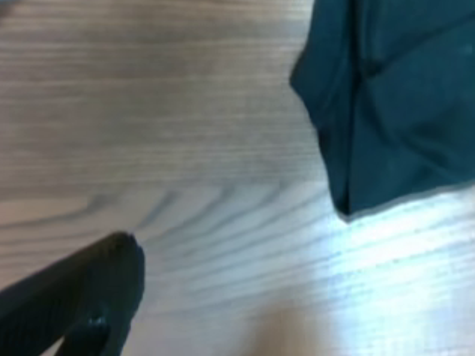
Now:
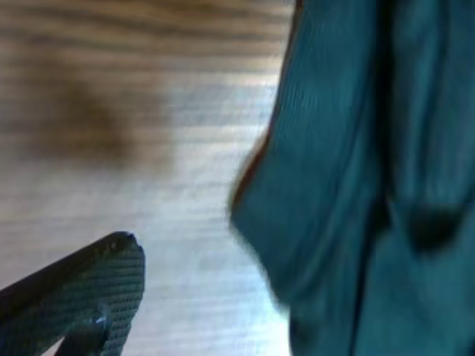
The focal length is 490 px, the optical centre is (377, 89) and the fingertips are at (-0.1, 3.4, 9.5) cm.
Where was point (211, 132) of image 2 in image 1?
[281, 41]
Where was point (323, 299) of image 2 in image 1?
[333, 117]
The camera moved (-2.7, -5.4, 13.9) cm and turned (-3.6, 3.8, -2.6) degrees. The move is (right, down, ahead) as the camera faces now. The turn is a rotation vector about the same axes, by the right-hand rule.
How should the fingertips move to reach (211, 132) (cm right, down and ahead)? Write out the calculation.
In image 1: (281, 41)
Lens distortion: small
Corrected for the turn = (281, 41) rotated by (3.6, -3.8, 2.6) degrees = (249, 4)
Disparity in y = 4 - 132 = -128 px
Pixels from centre = 4 - 89 = -85 px
Depth = (focal length * move down - pixels from centre * move ahead) / disparity = (490 * (-5.4) - (-85) * 13.9) / (-128) = (-2646 - (-1181.5)) / (-128) = -1464.5 / (-128) = 11.4 cm
Right of the camera = (x - centre x) * depth / focal length = (211 - 377) * 11.4 / 490 = -3.9 cm
Down from the camera = (y - centre y) * depth / focal length = (132 - 89) * 11.4 / 490 = 1.0 cm
Offset = (right, down, depth) - fingertips = (-3.9, 1.0, 11.4) - (-0.1, 3.4, 9.5) = (-3.8, -2.4, 1.9) cm
If I closed now, would that point be between the fingertips? no
